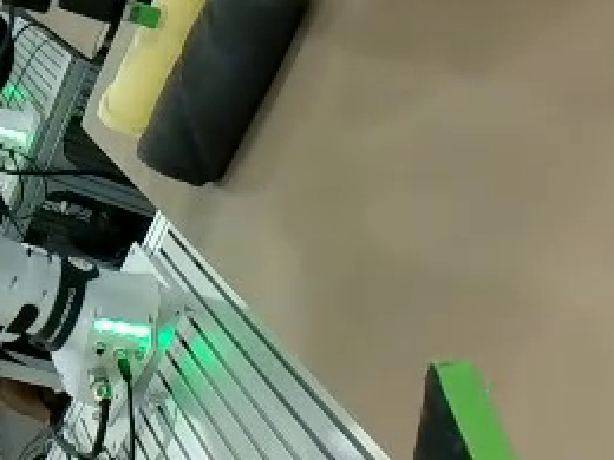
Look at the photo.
The estimated depth of point column 464, row 126 from the camera is 547 mm.
The z-distance from the camera to point column 357, row 350 is 567 mm.
In the comparison between point column 499, row 24 and point column 520, row 288, the closer to the camera is point column 520, row 288.
